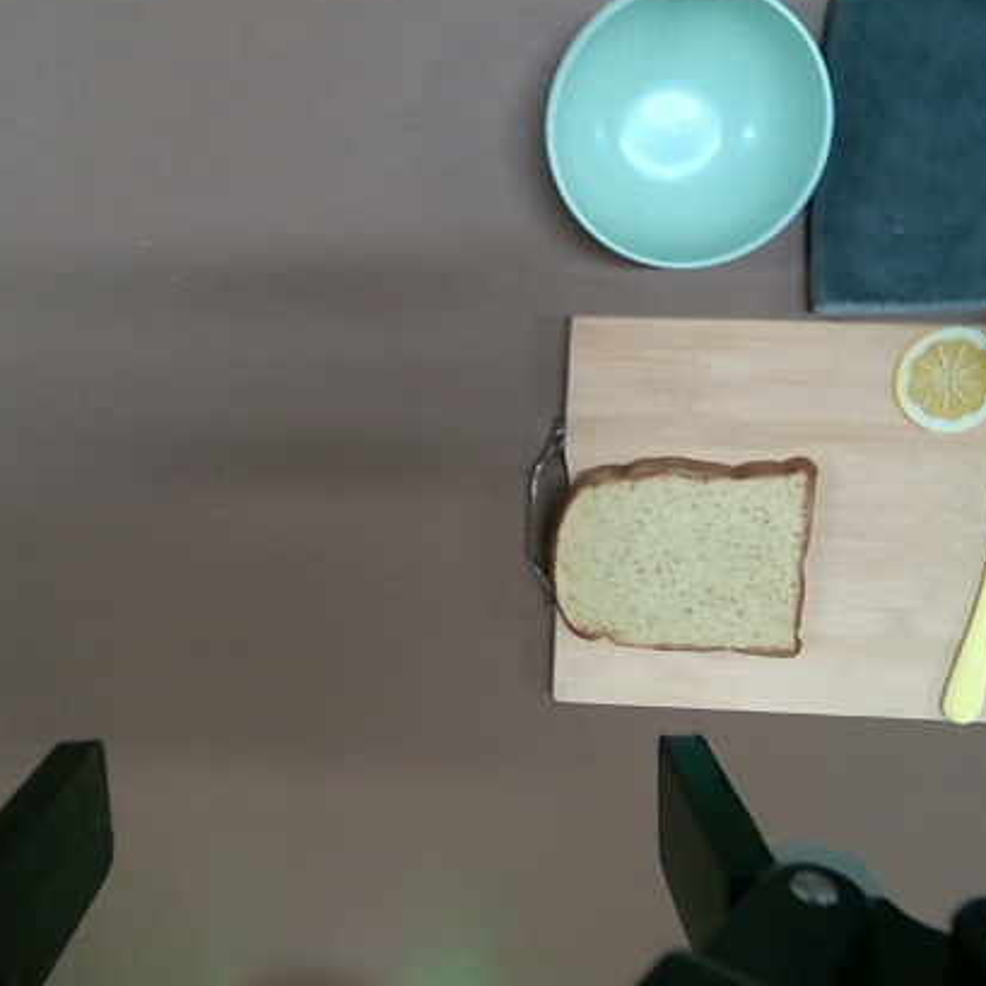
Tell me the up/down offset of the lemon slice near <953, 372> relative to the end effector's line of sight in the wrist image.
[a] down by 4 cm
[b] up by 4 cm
b
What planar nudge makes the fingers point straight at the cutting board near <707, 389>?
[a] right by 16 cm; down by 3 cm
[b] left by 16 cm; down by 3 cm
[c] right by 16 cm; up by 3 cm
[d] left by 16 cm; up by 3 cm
c
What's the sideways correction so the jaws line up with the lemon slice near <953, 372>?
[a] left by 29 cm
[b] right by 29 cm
b
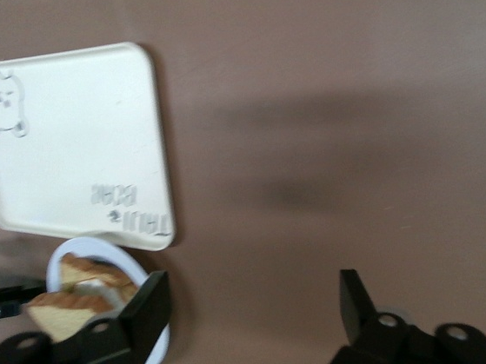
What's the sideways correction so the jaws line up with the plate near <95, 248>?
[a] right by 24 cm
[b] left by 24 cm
b
